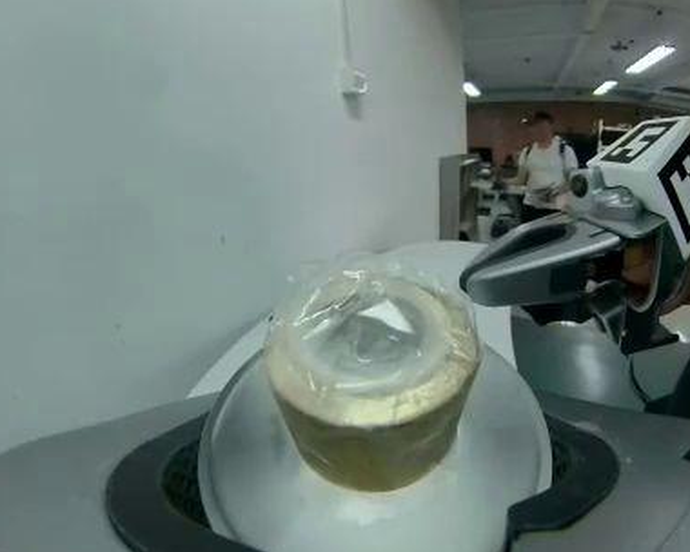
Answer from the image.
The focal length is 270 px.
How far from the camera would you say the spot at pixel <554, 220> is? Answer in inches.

7.1in.

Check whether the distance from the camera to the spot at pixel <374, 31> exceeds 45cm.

Yes.

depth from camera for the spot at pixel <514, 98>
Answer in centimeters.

413.5cm.

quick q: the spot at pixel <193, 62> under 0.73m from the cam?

Yes.

